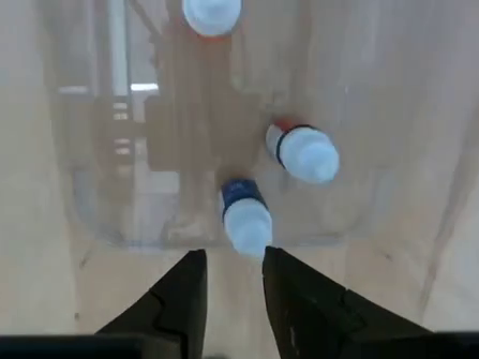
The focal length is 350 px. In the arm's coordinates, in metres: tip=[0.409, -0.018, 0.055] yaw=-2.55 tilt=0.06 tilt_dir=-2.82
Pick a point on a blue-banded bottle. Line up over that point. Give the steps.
Blue-banded bottle: pixel (244, 215)
Where the gripper would land: (225, 231)
Error right in the image ≈ 0.007 m
Error up in the image ≈ 0.006 m
Image right, in the arm's axes = (cos(yaw), sin(yaw)) = (cos(-2.55), sin(-2.55)) = (-0.830, -0.558)
Image up, in the arm's axes = (-sin(yaw), cos(yaw)) = (0.558, -0.830)
Move = error right · image right + error up · image up = 0.007 · (-0.830, -0.558) + 0.006 · (0.558, -0.830) = (-0.002, -0.009) m
New position = tip + move = (0.409, -0.018) + (-0.002, -0.009) = (0.407, -0.027) m
Distance to move = √((-0.002)² + (-0.009)²) = 0.009 m
Lined up before moving (within 0.02 m)? 0.009 < 0.02, so yes
